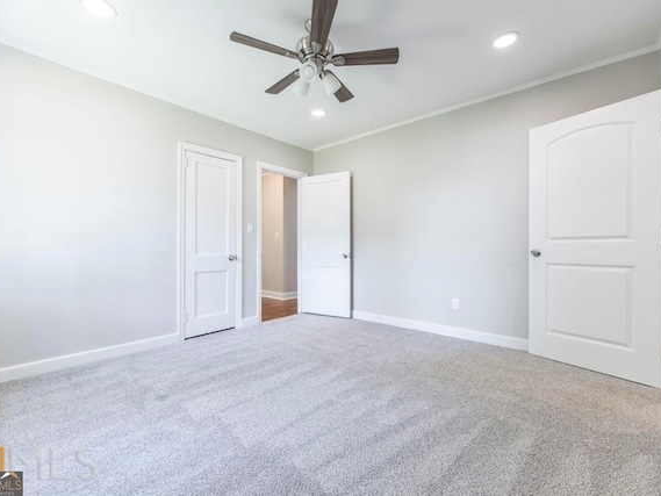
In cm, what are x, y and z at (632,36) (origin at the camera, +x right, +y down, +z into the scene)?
(213, -150, 220)

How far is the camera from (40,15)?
1891mm

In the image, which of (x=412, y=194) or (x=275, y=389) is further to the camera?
(x=412, y=194)

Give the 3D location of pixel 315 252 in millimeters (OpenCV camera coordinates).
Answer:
(-236, 67, 4424)

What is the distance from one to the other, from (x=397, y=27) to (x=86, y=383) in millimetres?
3338

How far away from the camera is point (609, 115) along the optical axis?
2.30 meters

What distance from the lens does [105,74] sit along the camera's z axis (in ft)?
8.37

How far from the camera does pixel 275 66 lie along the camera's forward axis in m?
2.46

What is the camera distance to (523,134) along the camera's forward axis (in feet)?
9.43

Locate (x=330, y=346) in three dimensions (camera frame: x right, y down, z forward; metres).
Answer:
(-0.01, 0.97, 2.97)

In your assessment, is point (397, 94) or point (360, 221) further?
point (360, 221)

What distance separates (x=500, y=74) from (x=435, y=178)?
110cm

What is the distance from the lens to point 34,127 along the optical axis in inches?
88.3

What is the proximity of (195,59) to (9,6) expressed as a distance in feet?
3.54

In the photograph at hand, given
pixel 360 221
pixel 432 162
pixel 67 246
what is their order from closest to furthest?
pixel 67 246 < pixel 432 162 < pixel 360 221

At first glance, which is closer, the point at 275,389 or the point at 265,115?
the point at 275,389

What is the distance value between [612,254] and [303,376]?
2462mm

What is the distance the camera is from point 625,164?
7.34ft

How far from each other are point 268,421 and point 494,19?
114 inches

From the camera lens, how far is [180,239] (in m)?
3.10

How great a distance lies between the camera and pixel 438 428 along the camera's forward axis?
1631 millimetres

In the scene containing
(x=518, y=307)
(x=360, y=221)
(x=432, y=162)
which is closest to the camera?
(x=518, y=307)

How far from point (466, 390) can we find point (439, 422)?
0.49 meters
